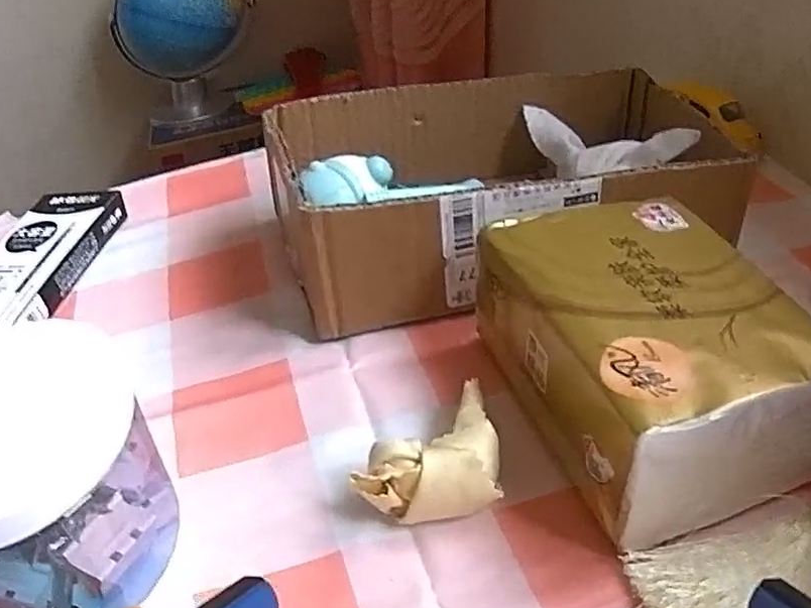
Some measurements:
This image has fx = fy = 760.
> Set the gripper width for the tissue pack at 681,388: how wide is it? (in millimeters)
107 mm
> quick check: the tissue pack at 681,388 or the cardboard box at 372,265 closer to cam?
the tissue pack
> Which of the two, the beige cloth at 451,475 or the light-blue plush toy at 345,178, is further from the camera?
the light-blue plush toy
